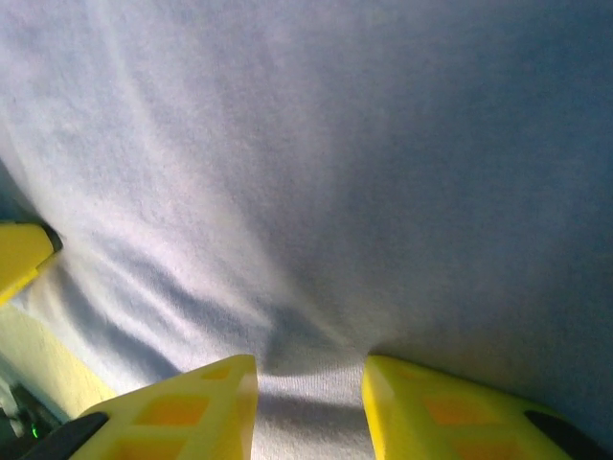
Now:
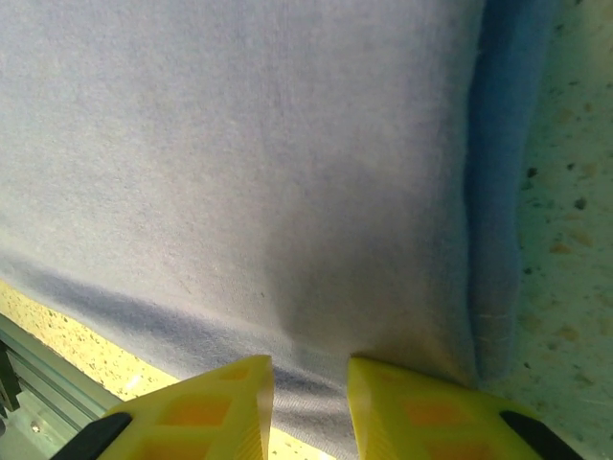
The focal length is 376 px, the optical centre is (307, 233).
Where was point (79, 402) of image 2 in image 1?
out of view
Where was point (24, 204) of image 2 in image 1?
hidden
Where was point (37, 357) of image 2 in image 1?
out of view
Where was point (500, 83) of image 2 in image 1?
out of view
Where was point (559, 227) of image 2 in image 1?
out of view
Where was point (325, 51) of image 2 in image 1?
out of view
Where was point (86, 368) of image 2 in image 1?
out of view
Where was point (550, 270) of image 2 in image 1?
out of view
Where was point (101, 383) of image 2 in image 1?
out of view
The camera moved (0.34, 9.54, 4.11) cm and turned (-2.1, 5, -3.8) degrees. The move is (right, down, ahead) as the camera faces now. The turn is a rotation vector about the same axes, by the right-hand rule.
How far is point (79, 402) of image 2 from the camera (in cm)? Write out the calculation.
Same point in image 1: out of view, so can't triangulate
Estimated depth ≈ 22.4 cm
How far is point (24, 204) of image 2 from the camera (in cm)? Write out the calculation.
Same point in image 1: hidden, so can't triangulate
Estimated depth ≈ 14.7 cm
